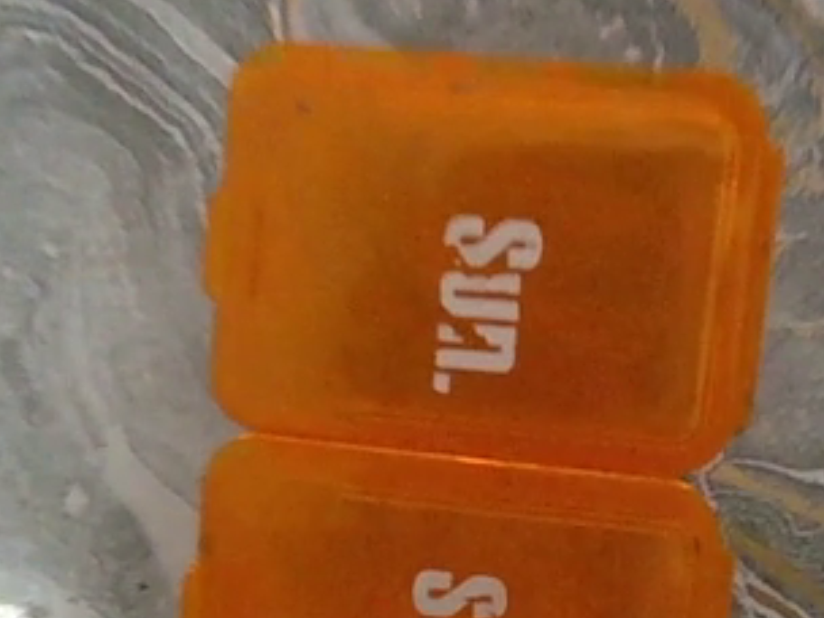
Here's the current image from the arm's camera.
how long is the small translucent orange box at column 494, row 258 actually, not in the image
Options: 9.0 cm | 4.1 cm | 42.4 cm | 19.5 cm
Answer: 4.1 cm
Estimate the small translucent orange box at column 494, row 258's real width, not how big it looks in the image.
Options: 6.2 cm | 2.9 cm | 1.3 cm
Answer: 2.9 cm
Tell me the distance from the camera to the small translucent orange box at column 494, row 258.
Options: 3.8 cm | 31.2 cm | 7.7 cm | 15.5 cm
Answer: 7.7 cm
